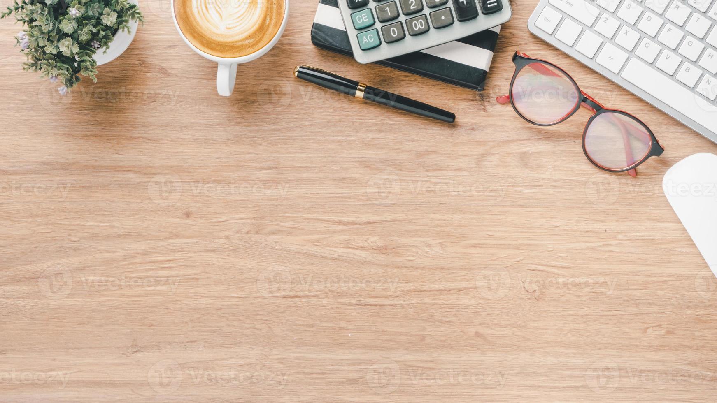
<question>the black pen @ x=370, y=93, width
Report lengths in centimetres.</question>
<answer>1.1 cm</answer>
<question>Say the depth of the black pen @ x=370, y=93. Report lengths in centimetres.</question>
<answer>44.4 cm</answer>
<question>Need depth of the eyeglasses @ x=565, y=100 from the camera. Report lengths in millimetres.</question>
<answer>456 mm</answer>
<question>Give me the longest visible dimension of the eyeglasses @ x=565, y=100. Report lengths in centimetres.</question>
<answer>13.7 cm</answer>
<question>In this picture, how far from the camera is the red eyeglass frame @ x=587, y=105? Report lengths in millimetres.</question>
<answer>451 mm</answer>
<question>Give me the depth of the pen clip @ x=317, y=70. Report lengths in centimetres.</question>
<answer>44.5 cm</answer>
